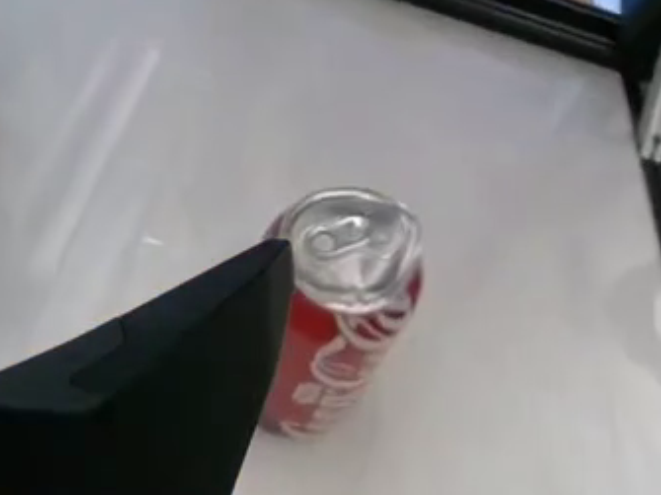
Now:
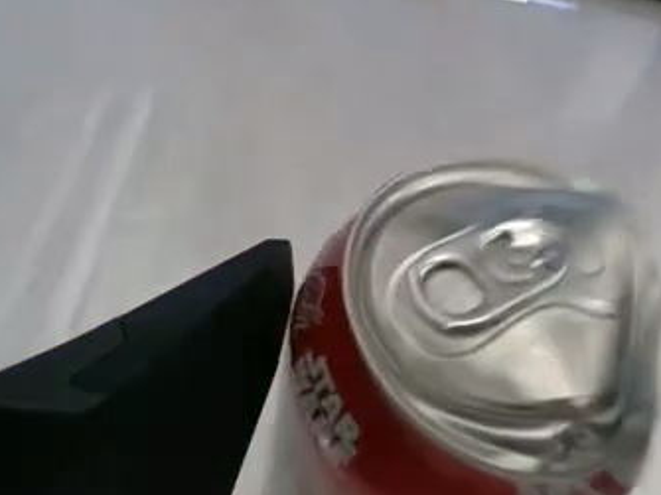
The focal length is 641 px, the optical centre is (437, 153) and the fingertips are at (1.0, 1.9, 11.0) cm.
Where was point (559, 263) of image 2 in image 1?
[367, 236]
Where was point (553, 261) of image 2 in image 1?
[365, 235]
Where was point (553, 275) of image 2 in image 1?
[364, 240]
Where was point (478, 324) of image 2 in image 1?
[330, 256]
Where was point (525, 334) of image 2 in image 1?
[347, 261]
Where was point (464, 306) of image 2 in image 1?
[327, 248]
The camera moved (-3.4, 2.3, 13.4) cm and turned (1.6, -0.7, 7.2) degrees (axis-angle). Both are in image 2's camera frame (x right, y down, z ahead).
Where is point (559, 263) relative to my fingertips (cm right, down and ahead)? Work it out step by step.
Same point in image 1: (367, 236)
Lens distortion: small
With the camera's turn undone = (367, 236) rotated by (-1.6, 0.7, -7.2) degrees = (387, 262)
Parallax in x = 387 - 559 = -172 px
Pixels from centre = 387 - 437 = -50 px
Depth = (focal length × move right - pixels from centre × move ahead) / parallax = (641 × (-3.4) - (-50) × 13.4) / (-172) = (-2179.4 - (-670)) / (-172) = -1509.4 / (-172) = 8.8 cm
Right of the camera = (x - centre x) × depth / focal length = (559 - 437) × 8.8 / 641 = 1.7 cm
Down from the camera = (y - centre y) × depth / focal length = (263 - 153) × 8.8 / 641 = 1.5 cm
Offset = (right, down, depth) - fingertips = (1.7, 1.5, 8.8) - (1.0, 1.9, 11.0) = (0.7, -0.4, -2.2) cm
Between the fingers? maybe
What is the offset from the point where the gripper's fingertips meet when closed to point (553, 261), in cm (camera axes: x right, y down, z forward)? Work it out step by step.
Same point in image 1: (365, 235)
Lens distortion: small
With the camera's turn undone = (365, 235) rotated by (-1.6, 0.7, -7.2) degrees = (385, 261)
Parallax in x = 385 - 553 = -168 px
Pixels from centre = 385 - 437 = -52 px
Depth = (focal length × move right - pixels from centre × move ahead) / parallax = (641 × (-3.4) - (-52) × 13.4) / (-168) = (-2179.4 - (-696.8)) / (-168) = -1482.6 / (-168) = 8.8 cm
Right of the camera = (x - centre x) × depth / focal length = (553 - 437) × 8.8 / 641 = 1.6 cm
Down from the camera = (y - centre y) × depth / focal length = (261 - 153) × 8.8 / 641 = 1.5 cm
Offset = (right, down, depth) - fingertips = (1.6, 1.5, 8.8) - (1.0, 1.9, 11.0) = (0.6, -0.4, -2.2) cm
Between the fingers? maybe
